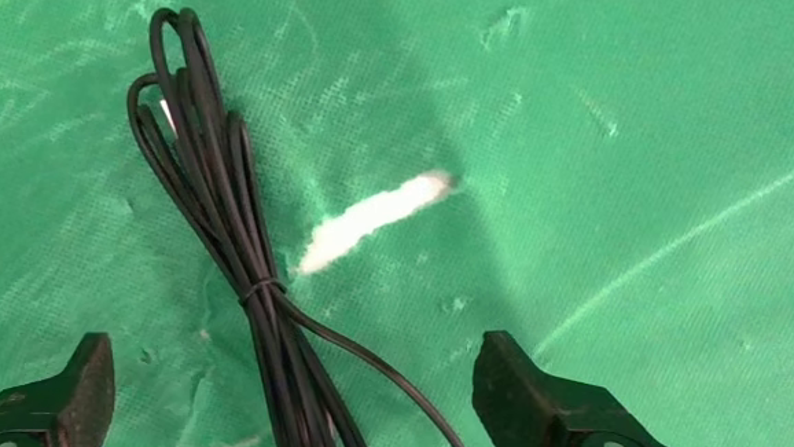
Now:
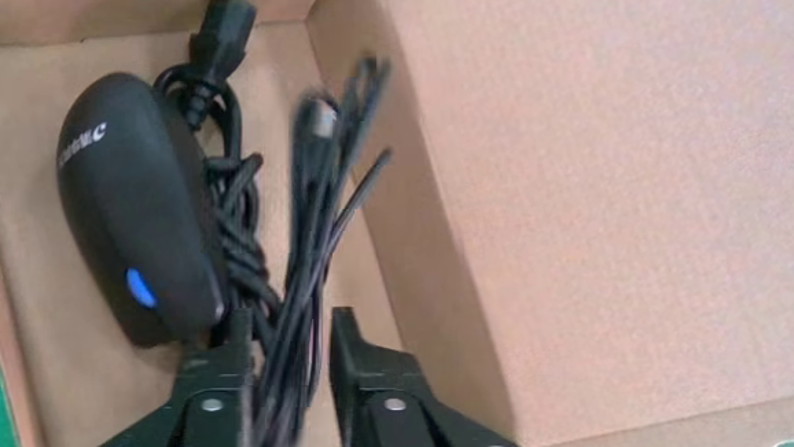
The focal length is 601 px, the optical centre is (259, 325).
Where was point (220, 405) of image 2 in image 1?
on the gripper
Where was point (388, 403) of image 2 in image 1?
on the gripper
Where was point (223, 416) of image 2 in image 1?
on the gripper
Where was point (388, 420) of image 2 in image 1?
on the gripper
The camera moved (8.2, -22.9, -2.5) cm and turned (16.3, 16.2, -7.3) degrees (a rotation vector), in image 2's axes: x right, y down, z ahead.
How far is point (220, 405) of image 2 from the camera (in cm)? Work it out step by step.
In image 1: it moves with the camera, so can't triangulate
Estimated depth ≈ 10.8 cm
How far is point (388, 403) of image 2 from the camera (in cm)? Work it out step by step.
In image 1: it moves with the camera, so can't triangulate
Estimated depth ≈ 10.9 cm
